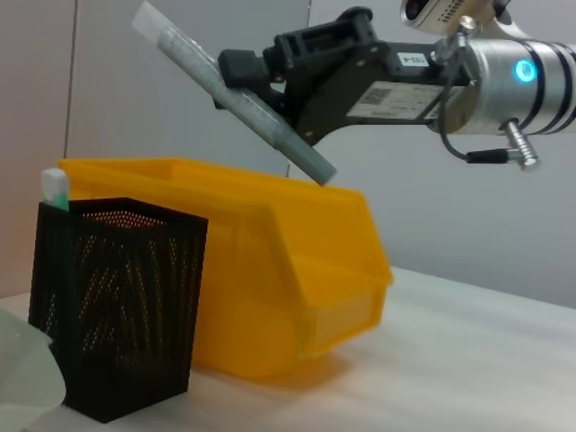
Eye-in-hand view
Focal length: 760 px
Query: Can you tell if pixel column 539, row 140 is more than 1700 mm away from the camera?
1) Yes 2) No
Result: 2) No
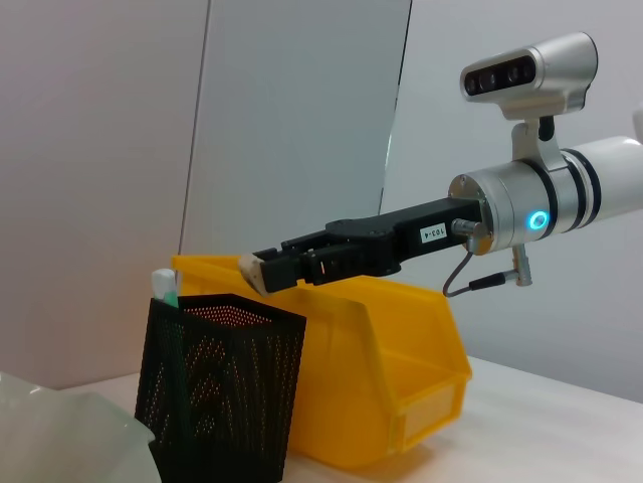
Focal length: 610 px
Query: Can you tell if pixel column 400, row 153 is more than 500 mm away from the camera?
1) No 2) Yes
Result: 2) Yes
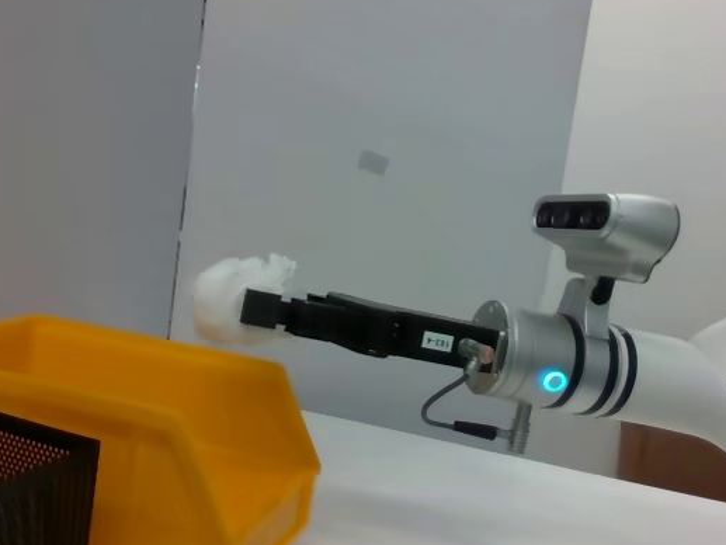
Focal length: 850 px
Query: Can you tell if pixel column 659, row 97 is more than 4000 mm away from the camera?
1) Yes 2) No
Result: 2) No
